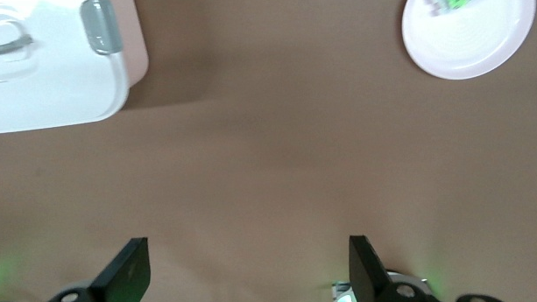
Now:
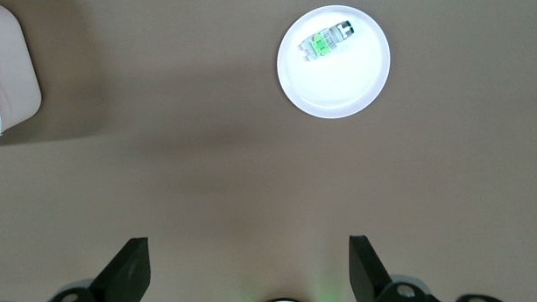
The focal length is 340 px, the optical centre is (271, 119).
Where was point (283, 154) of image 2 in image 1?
[398, 119]
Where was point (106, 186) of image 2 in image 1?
[208, 152]
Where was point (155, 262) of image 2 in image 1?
[254, 230]
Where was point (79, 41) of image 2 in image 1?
[187, 0]
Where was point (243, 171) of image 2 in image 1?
[352, 137]
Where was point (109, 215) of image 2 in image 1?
[210, 182]
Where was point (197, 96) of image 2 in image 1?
[309, 57]
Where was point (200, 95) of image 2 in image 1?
[312, 56]
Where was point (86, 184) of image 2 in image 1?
[188, 150]
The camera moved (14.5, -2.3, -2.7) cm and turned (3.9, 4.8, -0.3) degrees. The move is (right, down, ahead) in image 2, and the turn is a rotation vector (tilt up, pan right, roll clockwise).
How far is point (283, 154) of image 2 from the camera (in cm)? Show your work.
Match in image 1: (398, 119)
Lens distortion: small
Corrected for the turn = (398, 119) rotated by (-3.9, -4.8, 0.3) degrees = (367, 142)
Shift in x = 367 − 283 = 84 px
Pixels from centre = 367 − 271 = 96 px
Depth = (focal length × move right − pixels from centre × move ahead) / shift = (340 × 14.5 − 96 × (-2.7)) / 84 = (4930 − (-259.2)) / 84 = 5189.2 / 84 = 61.8 cm
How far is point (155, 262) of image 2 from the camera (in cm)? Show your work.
Match in image 1: (254, 230)
Lens distortion: small
Corrected for the turn = (254, 230) rotated by (-3.9, -4.8, 0.3) degrees = (224, 257)
Shift in x = 224 − 155 = 69 px
Pixels from centre = 224 − 271 = -47 px
Depth = (focal length × move right − pixels from centre × move ahead) / shift = (340 × 14.5 − (-47) × (-2.7)) / 69 = (4930 − 126.9) / 69 = 4803.1 / 69 = 69.6 cm
